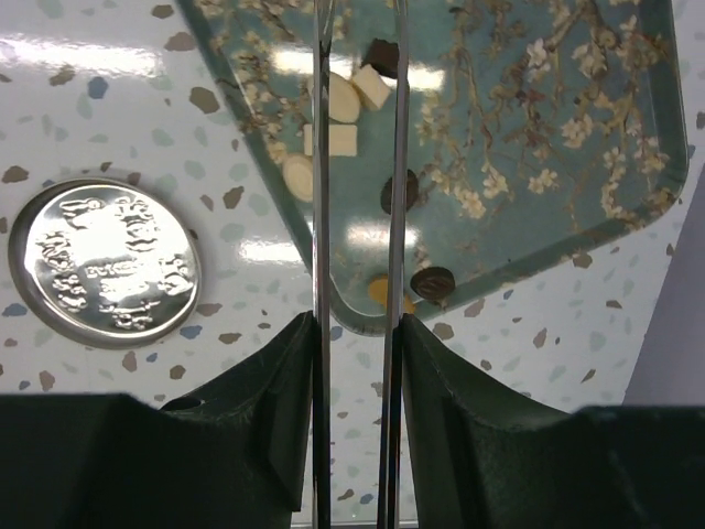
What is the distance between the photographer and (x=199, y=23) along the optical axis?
0.282 metres

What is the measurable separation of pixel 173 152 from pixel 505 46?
25.0cm

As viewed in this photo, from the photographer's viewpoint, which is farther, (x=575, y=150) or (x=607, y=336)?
(x=607, y=336)

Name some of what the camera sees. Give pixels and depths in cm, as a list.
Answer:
- floral tray (573, 165): 34.3 cm

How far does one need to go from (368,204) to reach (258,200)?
0.084 m

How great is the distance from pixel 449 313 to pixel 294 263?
14.2cm

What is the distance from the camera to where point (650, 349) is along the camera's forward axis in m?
0.423

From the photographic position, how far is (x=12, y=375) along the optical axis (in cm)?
35.9

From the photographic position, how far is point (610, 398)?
437 mm

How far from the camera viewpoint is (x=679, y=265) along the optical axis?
1.286 feet

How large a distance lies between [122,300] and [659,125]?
449 millimetres

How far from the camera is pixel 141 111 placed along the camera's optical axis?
30.2 cm

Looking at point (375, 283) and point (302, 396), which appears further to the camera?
point (375, 283)

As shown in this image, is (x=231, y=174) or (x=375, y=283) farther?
(x=375, y=283)

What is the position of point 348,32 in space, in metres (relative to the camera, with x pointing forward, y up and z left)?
(0.292, 0.162, 0.009)

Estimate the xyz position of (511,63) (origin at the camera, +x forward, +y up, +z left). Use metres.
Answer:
(0.310, 0.150, -0.108)

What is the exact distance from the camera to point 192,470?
0.160ft

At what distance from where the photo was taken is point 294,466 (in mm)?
99
